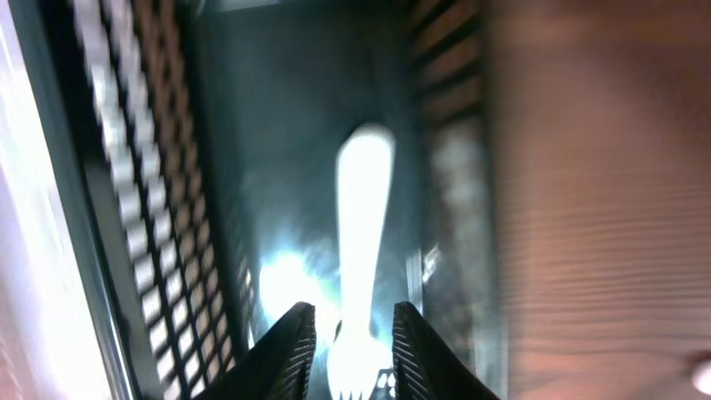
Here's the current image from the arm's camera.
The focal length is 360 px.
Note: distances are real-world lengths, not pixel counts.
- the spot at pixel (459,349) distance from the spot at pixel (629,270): 10.5 cm
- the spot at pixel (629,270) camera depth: 20.1 cm
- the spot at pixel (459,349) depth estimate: 21.0 cm
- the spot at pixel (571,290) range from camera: 20.3 cm
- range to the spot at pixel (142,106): 14.0 cm
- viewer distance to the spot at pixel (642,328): 20.7 cm
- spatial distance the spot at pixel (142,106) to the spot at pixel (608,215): 23.3 cm
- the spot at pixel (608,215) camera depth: 19.5 cm
